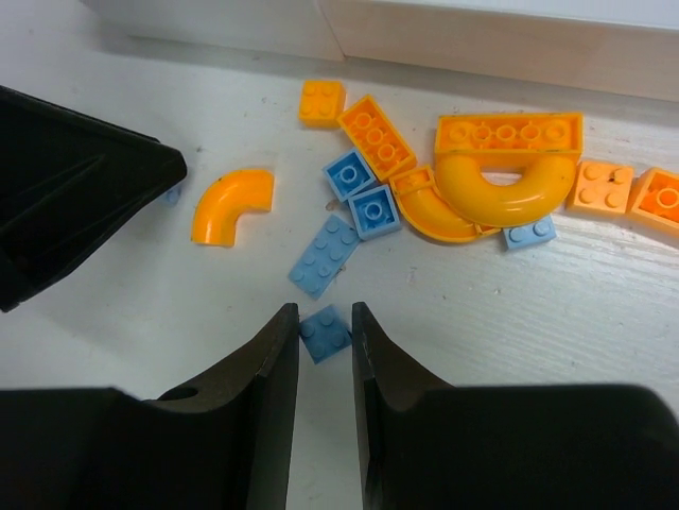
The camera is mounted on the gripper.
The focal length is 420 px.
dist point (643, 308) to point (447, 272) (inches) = 2.6
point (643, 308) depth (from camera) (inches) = 5.5
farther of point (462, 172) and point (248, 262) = point (248, 262)
